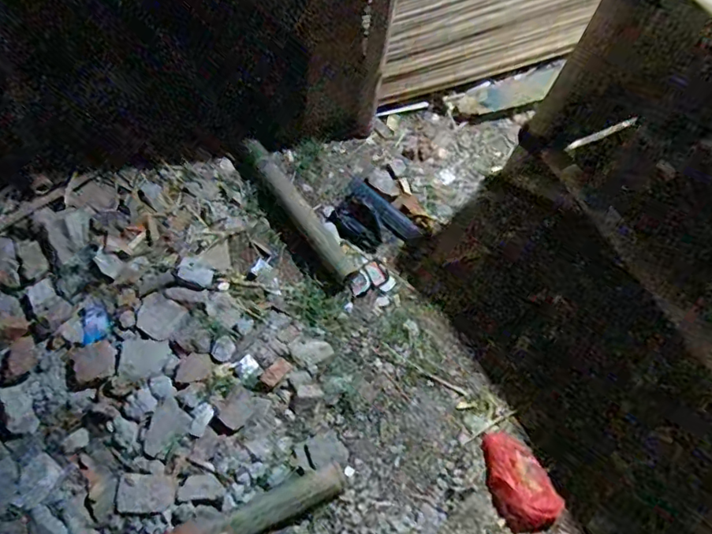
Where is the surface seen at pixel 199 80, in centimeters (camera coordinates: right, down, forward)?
(-51.9, -61.5, 162.7)

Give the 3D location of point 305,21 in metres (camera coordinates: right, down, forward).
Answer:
(-0.157, -0.760, 1.538)

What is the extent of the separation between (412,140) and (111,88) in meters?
1.08

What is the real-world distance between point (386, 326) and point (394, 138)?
0.74m

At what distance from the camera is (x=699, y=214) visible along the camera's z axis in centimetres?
147.8

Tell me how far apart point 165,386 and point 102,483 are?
27.9cm

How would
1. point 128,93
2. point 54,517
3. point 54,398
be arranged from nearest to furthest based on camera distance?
point 54,517 < point 54,398 < point 128,93

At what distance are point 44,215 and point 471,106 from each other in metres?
1.59

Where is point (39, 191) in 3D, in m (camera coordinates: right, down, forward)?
(-1.149, -0.273, 1.770)

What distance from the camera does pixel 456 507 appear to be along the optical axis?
1.37 metres

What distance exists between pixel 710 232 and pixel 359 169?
104.4 cm

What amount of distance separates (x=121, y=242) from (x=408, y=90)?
113.3cm

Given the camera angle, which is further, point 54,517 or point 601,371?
point 601,371

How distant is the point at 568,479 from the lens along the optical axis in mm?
1410

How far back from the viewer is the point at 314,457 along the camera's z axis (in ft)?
4.57

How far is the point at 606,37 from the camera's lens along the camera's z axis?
1.37 metres

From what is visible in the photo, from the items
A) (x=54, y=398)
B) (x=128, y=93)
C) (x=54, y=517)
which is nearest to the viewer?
(x=54, y=517)

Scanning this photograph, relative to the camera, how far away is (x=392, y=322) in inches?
62.84

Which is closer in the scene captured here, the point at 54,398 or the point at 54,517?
the point at 54,517

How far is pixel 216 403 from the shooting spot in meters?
1.46

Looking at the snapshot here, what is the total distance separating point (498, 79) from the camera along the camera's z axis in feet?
6.57

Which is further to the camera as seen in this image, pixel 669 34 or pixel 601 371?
pixel 601 371

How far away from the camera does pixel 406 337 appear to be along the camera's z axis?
1.57 meters
